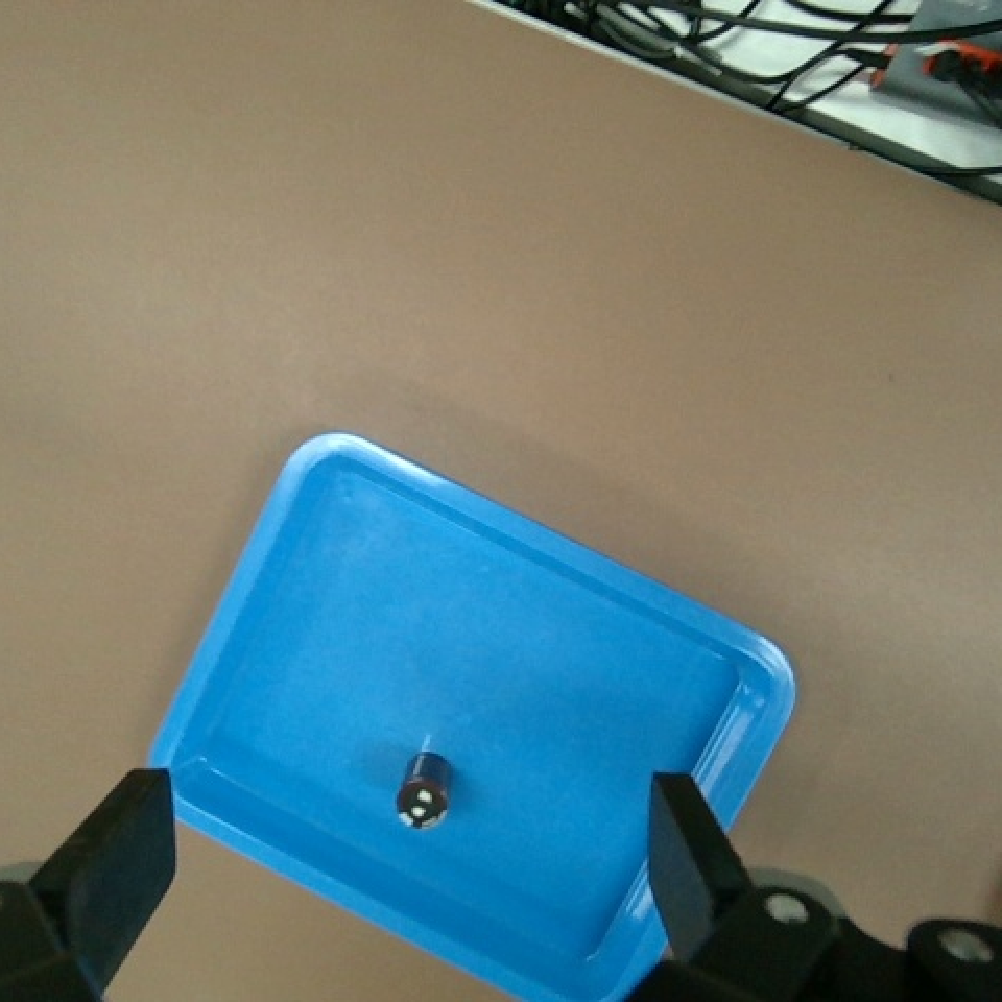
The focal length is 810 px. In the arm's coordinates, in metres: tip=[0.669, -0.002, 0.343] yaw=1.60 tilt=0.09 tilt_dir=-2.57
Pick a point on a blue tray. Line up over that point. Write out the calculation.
Blue tray: pixel (497, 606)
Going straight down, the gripper lands at: (473, 602)
Offset right in the picture: about 0.015 m
Offset up in the picture: about -0.003 m
Picture right, in the arm's axes = (cos(yaw), sin(yaw)) = (cos(1.60), sin(1.60)) = (-0.029, 1.000)
Picture up, in the arm's axes = (-sin(yaw), cos(yaw)) = (-1.000, -0.029)
Move = offset right * picture right + offset up * picture up = 0.015 * (-0.029, 1.000) + (-0.003) * (-1.000, -0.029) = (0.003, 0.015) m
Goal = tip + move = (0.669, -0.002) + (0.003, 0.015) = (0.672, 0.013) m
Distance to move = sqrt(0.003^2 + 0.015^2) = 0.015 m
Lined up before moving (within 0.02 m)? 0.015 < 0.02, so yes
